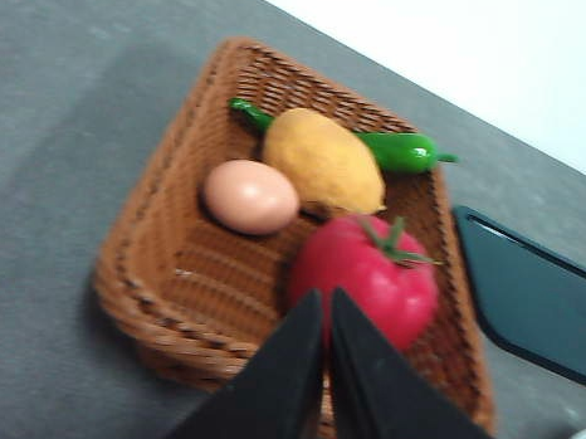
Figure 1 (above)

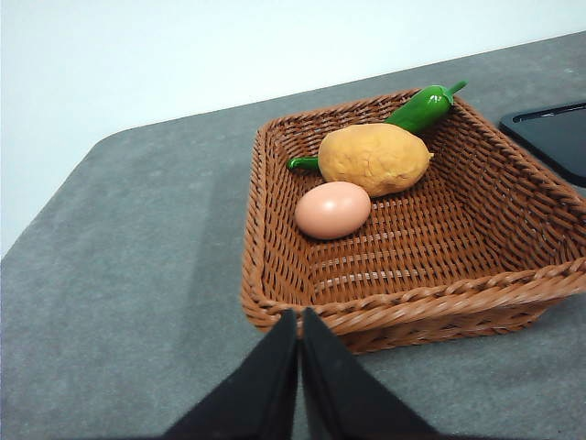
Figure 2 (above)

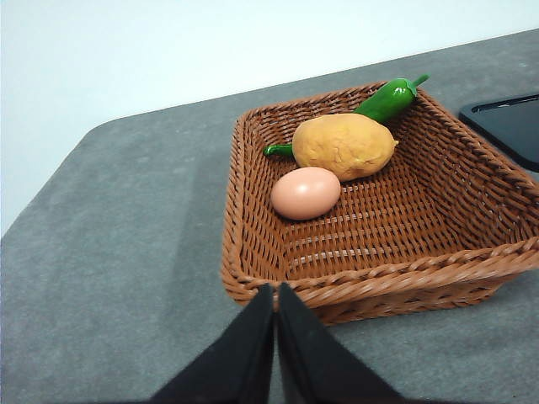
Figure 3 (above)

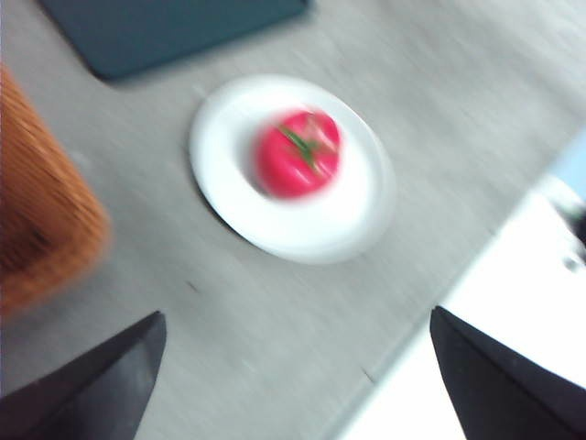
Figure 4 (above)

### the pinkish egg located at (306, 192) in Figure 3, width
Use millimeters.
Approximately 58 mm.

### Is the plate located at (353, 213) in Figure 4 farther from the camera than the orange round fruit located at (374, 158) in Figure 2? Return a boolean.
True

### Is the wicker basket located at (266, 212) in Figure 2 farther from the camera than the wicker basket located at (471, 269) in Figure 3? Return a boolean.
True

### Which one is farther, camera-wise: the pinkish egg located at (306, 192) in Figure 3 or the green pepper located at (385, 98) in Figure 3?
The green pepper.

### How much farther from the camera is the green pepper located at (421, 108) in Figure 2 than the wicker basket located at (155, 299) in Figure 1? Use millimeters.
160 mm.

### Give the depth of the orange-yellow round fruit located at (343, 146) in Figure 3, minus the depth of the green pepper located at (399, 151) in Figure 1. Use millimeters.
-101 mm.

